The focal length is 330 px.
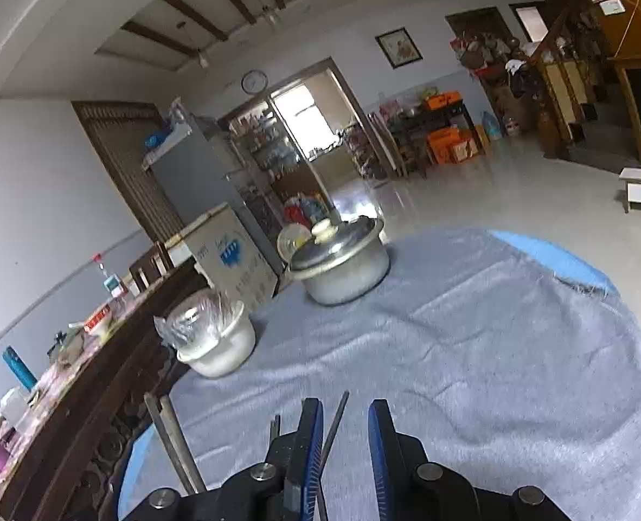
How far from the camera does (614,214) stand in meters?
1.313

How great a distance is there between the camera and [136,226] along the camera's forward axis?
8.022 ft

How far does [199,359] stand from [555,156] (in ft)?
10.765

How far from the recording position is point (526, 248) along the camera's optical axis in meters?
0.475

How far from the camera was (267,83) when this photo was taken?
4236 mm

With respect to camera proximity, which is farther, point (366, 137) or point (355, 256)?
point (366, 137)

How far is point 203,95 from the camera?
4.274 meters

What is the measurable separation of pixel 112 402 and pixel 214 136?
309.1 cm

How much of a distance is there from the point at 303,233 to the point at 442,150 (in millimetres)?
2328

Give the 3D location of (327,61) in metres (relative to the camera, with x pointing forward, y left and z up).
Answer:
(4.107, -0.054, 2.838)

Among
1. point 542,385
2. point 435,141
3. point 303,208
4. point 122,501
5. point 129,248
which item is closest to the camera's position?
point 542,385

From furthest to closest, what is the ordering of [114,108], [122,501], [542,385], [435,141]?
1. [435,141]
2. [114,108]
3. [122,501]
4. [542,385]

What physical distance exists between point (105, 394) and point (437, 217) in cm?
248.8

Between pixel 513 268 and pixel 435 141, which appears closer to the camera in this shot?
pixel 513 268

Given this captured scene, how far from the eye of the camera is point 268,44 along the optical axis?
13.176ft

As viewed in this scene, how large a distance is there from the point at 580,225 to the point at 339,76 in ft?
12.534

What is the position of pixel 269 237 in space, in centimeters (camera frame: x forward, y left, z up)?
(324.7, 50.0, 22.9)

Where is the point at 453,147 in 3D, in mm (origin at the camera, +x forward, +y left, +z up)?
(3800, -1621, 1484)

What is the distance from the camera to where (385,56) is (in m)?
4.039

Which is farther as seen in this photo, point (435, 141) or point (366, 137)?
point (366, 137)

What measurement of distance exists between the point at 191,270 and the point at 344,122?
4267 millimetres

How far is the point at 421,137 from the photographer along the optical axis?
4.067 m

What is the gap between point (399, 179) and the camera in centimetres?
433.9
